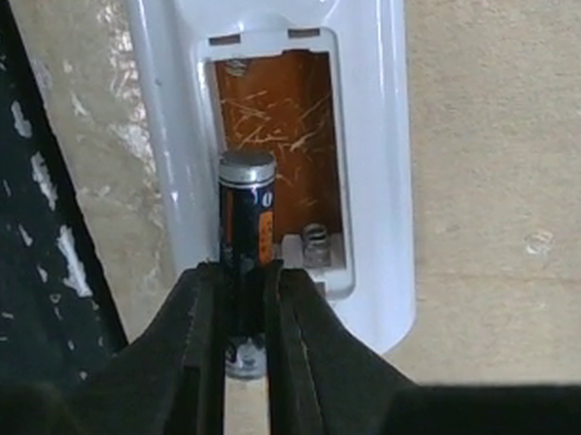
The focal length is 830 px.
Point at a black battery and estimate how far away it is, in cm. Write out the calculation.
Pixel: (246, 171)
Edges: (246, 150), (246, 379)
Size in pixels = 379 - 150 = 229 px
Physical size ≈ 3.8 cm
Distance from the camera = focal length · physical size / size in pixels = 830 · 3.8 / 229 = 13.8 cm
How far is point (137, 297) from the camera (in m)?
0.191
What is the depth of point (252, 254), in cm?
13.8
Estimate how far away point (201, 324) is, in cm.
9.9
